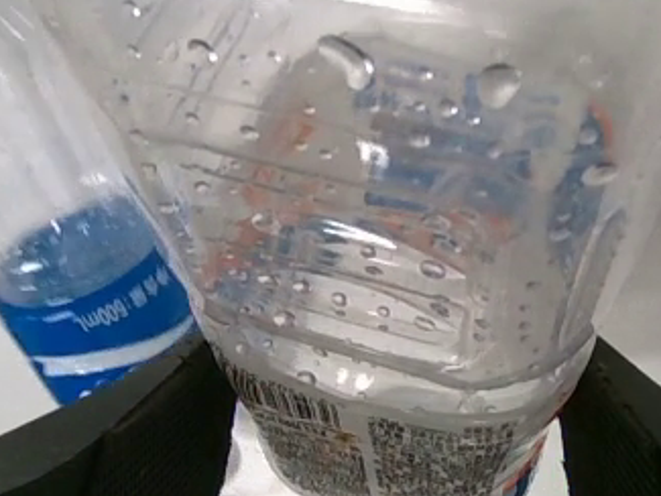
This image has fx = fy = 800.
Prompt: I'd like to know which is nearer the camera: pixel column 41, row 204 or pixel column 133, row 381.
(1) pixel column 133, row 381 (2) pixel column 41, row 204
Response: (1)

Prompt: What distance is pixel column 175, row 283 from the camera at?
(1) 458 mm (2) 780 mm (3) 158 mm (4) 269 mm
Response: (4)

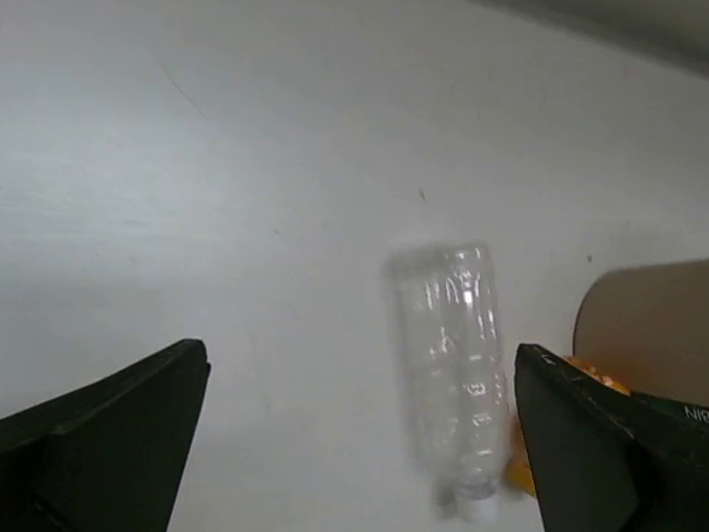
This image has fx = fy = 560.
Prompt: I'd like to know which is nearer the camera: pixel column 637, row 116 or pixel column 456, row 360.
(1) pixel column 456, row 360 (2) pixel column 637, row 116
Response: (1)

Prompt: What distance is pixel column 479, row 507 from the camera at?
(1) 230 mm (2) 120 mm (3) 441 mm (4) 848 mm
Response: (3)

